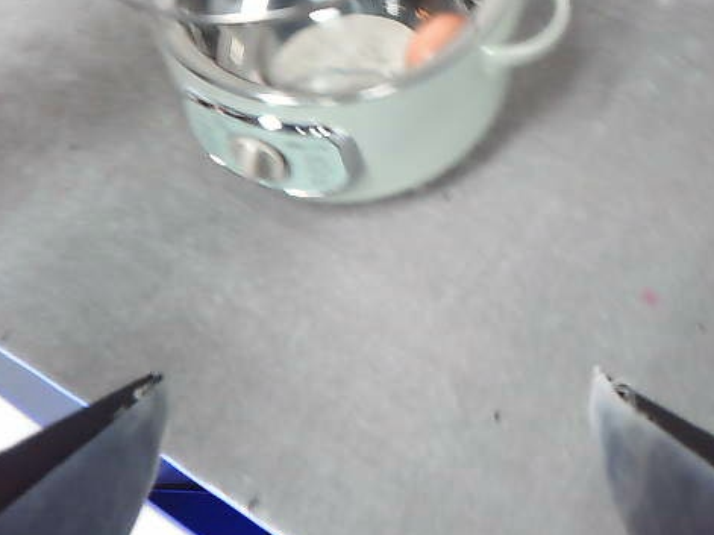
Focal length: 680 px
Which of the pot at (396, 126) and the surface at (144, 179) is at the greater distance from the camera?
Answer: The surface at (144, 179).
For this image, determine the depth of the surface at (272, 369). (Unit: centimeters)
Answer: Roughly 46.2 cm.
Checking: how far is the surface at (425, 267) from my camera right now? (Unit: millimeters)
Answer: Roughly 477 mm.
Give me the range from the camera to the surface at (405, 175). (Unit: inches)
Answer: Roughly 17.9 in.
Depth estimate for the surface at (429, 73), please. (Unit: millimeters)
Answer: Roughly 384 mm.
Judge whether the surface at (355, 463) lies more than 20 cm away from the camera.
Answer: Yep.
